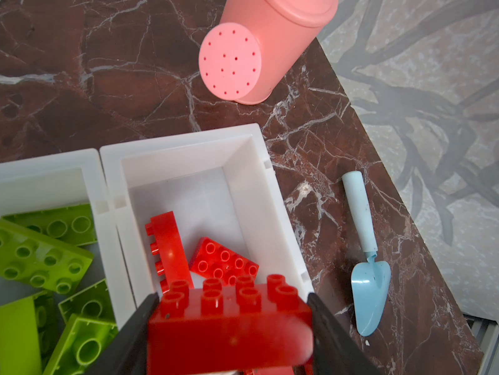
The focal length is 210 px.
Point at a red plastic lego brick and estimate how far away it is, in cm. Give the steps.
Location: (244, 326)
Endpoints: (148, 330), (311, 317)
Span in the image = √((311 − 148)² + (330 − 317)²) = 164 px
Physical span ≈ 6.1 cm
Distance = focal length × physical span ÷ span in the image = 210 × 6.1 ÷ 164 = 7.8 cm
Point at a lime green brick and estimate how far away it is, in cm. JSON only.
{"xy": [19, 254], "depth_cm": 14.3}
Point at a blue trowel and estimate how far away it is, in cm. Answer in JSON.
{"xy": [371, 274], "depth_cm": 25.8}
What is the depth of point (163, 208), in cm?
20.8
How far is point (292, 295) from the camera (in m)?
0.086
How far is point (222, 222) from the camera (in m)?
0.229
